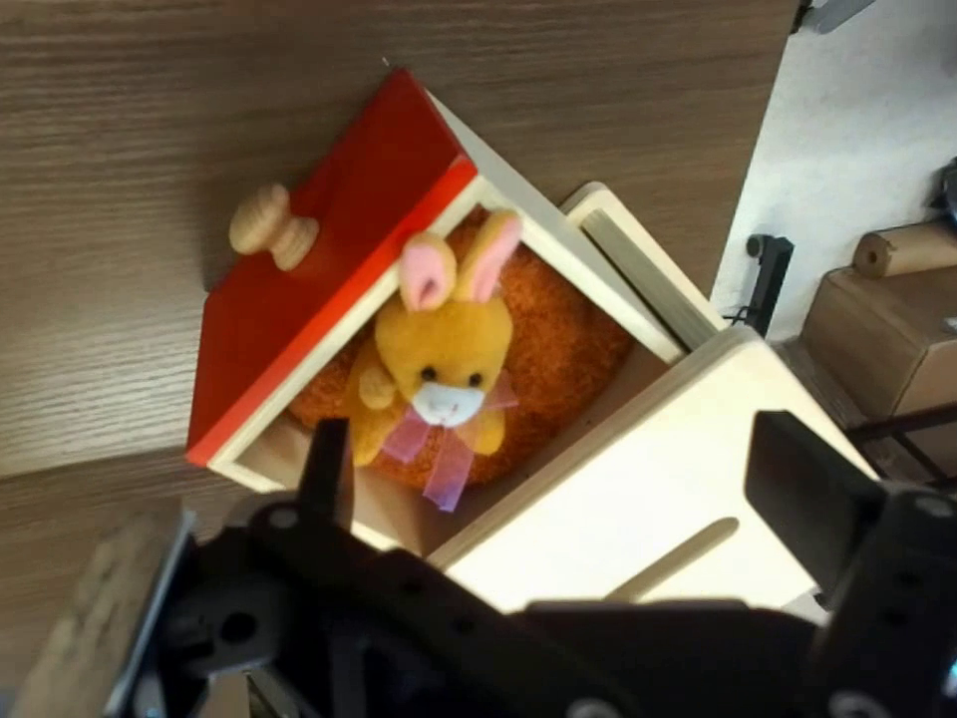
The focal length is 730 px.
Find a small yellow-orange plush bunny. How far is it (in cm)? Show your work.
Pixel: (432, 355)
Opposite edges: (373, 333), (508, 344)
Span in pixels = sqrt((508 - 373)**2 + (344 - 333)**2) = 135 px
True span ~ 3.7 cm
Distance from the camera = focal length * true span / span in pixels = 730 * 3.7 / 135 = 20.0 cm
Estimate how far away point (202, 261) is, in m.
0.283
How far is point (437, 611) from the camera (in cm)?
8.6
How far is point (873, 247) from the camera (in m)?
1.504
